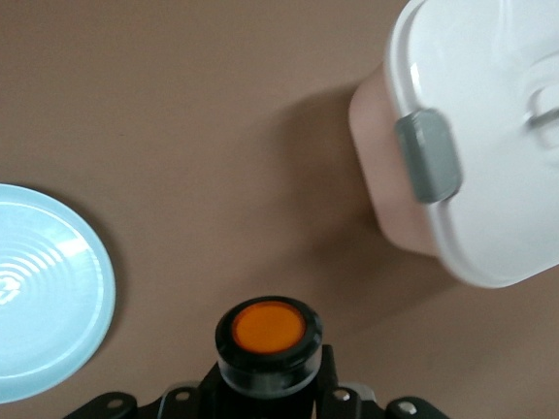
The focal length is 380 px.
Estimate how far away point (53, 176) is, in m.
0.336
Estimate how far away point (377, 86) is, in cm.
30.9
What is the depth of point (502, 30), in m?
0.284
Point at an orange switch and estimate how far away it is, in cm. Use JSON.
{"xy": [267, 334], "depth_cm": 11.9}
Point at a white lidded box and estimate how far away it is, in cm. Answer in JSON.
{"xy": [502, 127], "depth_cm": 28.7}
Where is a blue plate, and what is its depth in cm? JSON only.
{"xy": [34, 291], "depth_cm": 32.8}
